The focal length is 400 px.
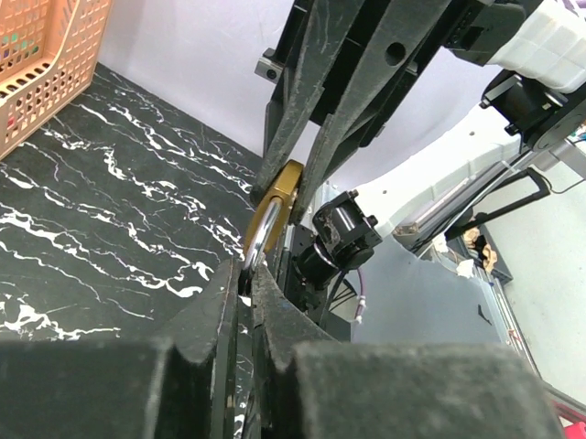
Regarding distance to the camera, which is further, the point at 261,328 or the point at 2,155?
the point at 2,155

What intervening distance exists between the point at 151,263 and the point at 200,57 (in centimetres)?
42.1

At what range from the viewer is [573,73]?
412 mm

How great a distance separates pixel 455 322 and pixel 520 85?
1.536ft

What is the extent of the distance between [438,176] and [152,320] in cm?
37.6

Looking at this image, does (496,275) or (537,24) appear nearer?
(537,24)

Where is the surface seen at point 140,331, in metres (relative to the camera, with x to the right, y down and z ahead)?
(-0.162, 0.119, 0.403)

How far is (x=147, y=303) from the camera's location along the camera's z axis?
43.0cm

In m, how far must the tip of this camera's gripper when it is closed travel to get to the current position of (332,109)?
0.081

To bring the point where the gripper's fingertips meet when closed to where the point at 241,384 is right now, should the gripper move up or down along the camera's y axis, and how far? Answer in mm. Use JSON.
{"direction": "down", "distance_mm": 164}

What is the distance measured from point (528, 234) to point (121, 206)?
3127mm

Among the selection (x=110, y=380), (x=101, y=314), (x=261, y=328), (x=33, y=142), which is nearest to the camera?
(x=110, y=380)

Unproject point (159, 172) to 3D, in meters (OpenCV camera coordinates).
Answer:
(-0.202, -0.071, 0.584)

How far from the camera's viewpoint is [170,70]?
719 mm

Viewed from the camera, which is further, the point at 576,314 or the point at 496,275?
the point at 496,275

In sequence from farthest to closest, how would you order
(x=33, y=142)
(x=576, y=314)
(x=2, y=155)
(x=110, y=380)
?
(x=576, y=314), (x=33, y=142), (x=2, y=155), (x=110, y=380)

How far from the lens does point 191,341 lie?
7.4 cm

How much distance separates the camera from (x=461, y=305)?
0.840 meters

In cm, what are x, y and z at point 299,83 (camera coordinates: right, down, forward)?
(0.2, -5.7, 16.7)

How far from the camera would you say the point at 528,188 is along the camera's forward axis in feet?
6.180

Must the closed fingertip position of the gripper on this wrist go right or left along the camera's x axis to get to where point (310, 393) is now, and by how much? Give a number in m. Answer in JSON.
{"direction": "right", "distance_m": 0.020}

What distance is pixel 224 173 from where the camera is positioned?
2.224 feet

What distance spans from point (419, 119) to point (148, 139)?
0.488 metres

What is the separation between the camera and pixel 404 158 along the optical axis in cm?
81.0

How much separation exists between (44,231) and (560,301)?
2914mm

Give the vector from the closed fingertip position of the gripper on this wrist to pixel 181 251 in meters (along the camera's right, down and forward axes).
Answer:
(-0.127, 0.024, 0.359)

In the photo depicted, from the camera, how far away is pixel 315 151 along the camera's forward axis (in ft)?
0.560
